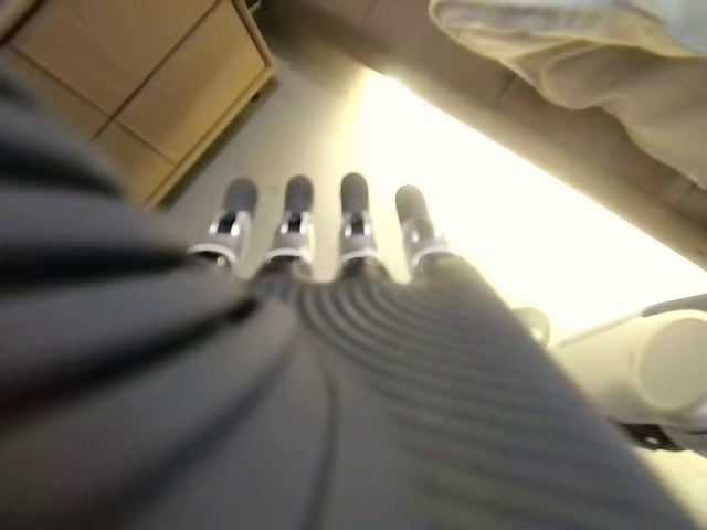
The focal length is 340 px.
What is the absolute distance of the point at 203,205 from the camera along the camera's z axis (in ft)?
1.706

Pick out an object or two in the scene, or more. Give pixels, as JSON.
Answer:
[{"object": "wooden cabinet", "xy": [133, 89]}]

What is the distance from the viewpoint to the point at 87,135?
0.401m

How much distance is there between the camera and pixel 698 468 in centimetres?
33.1
